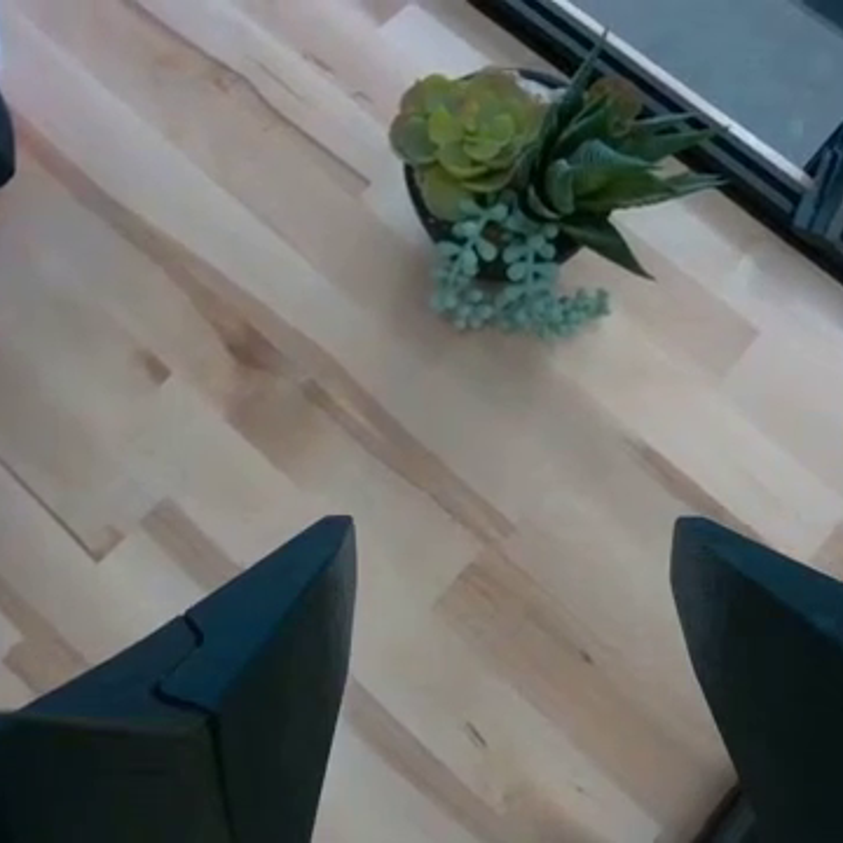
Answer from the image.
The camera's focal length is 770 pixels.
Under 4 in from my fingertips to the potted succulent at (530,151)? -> No.
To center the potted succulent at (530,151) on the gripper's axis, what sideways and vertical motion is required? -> Right 0.7 in, up 2.0 in.
